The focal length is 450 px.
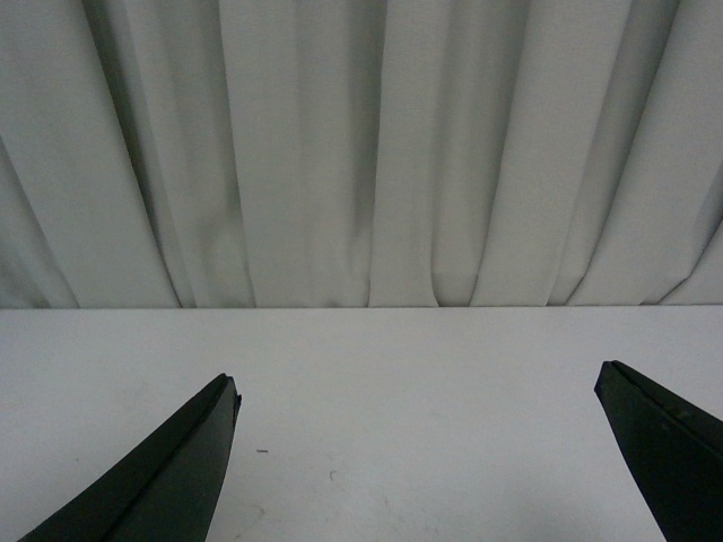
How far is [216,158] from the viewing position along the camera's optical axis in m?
0.455

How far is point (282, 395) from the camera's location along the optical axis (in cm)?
45.2

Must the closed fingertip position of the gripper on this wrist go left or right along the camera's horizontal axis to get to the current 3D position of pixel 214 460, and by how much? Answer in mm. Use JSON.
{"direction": "left", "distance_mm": 37}

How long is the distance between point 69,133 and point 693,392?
0.663 metres

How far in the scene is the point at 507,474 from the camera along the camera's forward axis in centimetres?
37.0

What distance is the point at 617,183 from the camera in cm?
46.7

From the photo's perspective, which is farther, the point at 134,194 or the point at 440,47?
the point at 134,194

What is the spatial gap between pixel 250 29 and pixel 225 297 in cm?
32.0

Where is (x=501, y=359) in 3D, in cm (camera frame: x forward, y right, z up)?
(48.9, 15.1, -9.1)

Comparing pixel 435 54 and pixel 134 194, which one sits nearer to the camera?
pixel 435 54

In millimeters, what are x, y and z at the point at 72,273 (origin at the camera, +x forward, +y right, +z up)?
(543, -352, 3)

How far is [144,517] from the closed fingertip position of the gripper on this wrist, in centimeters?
5.5

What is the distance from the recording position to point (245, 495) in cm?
35.8

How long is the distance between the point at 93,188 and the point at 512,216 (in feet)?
1.434

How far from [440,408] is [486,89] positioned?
303mm

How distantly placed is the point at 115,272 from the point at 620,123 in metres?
0.580

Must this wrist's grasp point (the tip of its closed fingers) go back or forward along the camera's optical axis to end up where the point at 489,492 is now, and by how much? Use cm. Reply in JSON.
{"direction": "forward", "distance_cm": 25.6}

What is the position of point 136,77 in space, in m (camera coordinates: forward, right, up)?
(0.412, -0.208, 0.184)

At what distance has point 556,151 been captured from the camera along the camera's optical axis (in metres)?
0.423

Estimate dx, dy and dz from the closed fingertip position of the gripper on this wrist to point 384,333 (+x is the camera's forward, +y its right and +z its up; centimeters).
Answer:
(43.3, 1.9, -4.5)

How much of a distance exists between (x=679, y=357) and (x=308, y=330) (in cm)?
41.6

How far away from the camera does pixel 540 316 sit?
1.815 feet

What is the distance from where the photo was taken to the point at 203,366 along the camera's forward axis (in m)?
0.491

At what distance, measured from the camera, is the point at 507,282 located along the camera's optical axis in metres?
0.535
